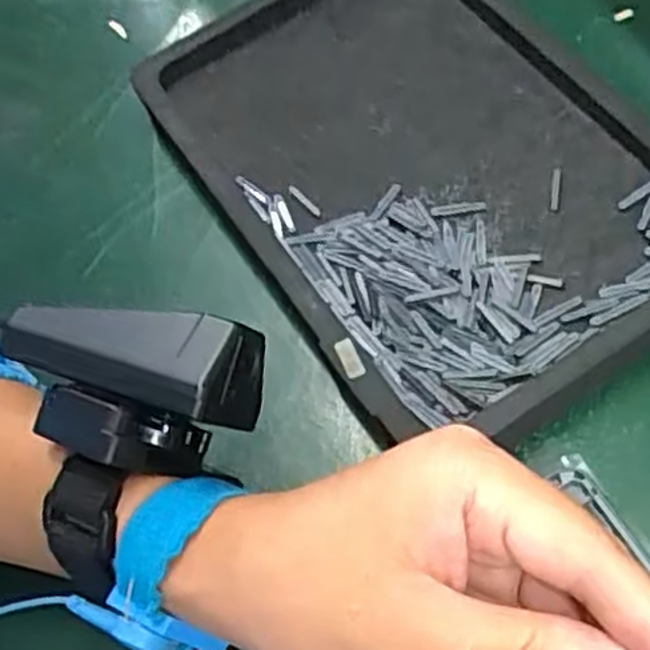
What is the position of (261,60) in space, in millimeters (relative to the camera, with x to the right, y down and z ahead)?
(-25, -115, 406)

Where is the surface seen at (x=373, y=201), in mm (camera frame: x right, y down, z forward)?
(22, -48, 352)

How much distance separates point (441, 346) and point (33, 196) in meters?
0.220

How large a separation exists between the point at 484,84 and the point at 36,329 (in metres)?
0.219

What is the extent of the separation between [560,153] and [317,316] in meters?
0.122

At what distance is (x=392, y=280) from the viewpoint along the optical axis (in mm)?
326

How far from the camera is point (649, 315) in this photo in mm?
287

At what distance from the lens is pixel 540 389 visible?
0.929ft

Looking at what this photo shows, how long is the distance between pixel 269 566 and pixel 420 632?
0.134 feet

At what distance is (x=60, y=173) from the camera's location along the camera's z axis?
419 mm

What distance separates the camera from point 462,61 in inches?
15.08

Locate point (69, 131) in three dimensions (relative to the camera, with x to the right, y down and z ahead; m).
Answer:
(-0.116, -0.087, 0.429)

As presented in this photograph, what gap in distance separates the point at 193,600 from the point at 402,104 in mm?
238

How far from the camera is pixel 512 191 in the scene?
0.340 m

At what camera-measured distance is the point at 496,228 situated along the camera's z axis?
0.332 metres

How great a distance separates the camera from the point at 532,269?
0.316 meters

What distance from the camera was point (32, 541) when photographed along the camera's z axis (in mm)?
270

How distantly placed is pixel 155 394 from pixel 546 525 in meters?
0.109
